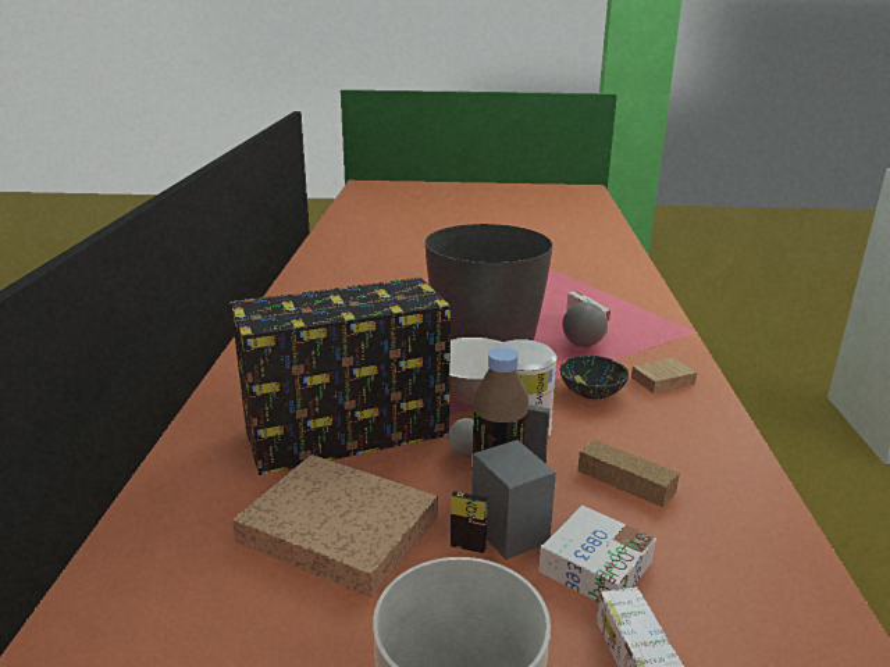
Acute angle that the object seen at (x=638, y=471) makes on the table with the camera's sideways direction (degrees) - 39°
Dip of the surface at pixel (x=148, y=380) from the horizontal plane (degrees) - 90°
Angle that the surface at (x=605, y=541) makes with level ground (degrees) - 0°
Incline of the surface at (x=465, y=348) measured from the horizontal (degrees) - 58°
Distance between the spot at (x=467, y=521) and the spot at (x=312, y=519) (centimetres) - 14.7 cm
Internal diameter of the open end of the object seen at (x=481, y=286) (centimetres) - 18.1 cm
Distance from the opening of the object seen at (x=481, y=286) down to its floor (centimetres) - 15.3 cm
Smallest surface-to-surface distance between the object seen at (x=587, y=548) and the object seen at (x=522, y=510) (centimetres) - 1.2 cm
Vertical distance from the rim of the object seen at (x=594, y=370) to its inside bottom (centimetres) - 3.0 cm
